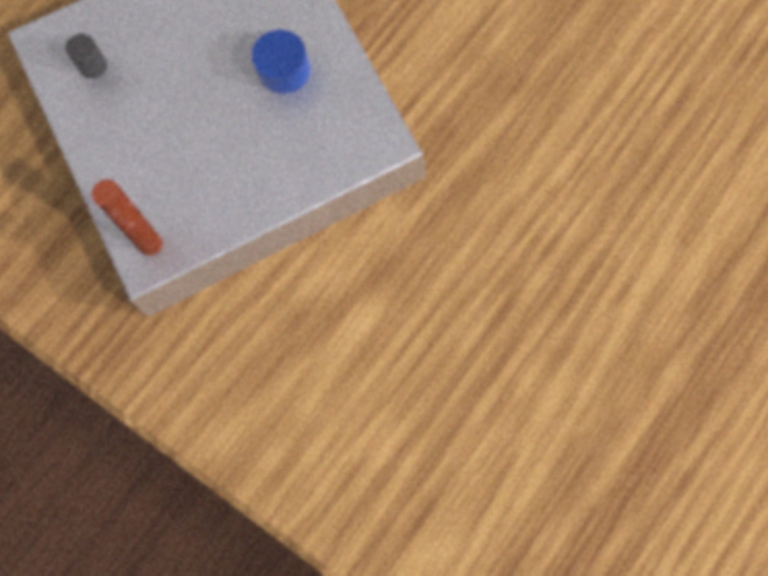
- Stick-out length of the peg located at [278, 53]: 0.9 cm
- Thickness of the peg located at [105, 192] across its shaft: 0.6 cm
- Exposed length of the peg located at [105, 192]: 3.6 cm
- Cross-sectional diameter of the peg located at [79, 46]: 0.7 cm
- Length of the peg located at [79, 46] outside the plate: 1.1 cm
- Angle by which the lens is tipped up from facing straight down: 16°
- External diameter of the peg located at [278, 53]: 1.3 cm
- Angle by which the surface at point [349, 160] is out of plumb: 90°
